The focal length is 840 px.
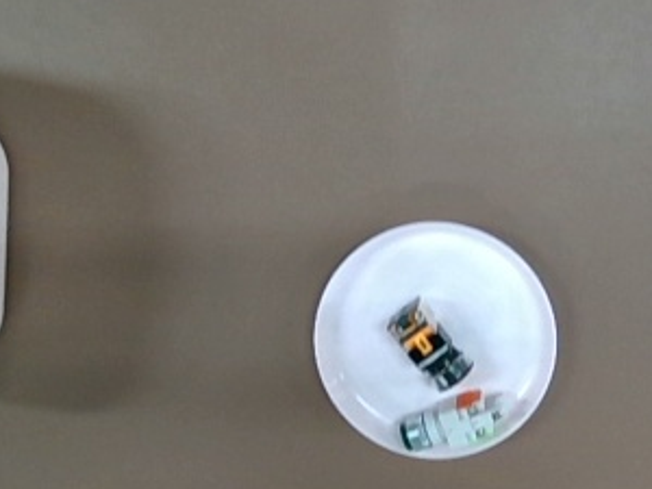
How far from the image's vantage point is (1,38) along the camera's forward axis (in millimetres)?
691

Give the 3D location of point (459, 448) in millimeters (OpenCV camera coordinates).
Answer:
(102, 157, 632)

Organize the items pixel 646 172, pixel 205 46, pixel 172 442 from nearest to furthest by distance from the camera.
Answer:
pixel 646 172 < pixel 205 46 < pixel 172 442

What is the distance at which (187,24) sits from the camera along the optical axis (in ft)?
2.16

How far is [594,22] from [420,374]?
291 millimetres

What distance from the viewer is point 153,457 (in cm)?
71.3

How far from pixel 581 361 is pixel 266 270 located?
0.26m

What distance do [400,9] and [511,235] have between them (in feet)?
0.60

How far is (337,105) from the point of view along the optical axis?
64.3 centimetres

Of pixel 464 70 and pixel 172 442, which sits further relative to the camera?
pixel 172 442

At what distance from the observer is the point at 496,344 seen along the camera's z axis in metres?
0.63

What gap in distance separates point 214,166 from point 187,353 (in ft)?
0.49

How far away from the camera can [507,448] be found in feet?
2.13

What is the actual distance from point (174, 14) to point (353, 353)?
0.28 metres

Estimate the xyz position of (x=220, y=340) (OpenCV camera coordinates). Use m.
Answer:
(-0.081, 0.077, 0.687)

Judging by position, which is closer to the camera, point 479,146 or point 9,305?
point 479,146

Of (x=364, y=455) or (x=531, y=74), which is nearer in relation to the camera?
(x=531, y=74)

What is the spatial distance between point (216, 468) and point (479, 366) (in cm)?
23.5

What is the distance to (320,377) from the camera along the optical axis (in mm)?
647

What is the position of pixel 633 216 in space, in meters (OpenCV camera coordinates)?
(0.229, -0.022, 0.605)

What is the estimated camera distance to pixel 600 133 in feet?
1.98

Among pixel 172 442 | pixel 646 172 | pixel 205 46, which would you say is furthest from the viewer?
pixel 172 442

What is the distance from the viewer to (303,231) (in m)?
0.66
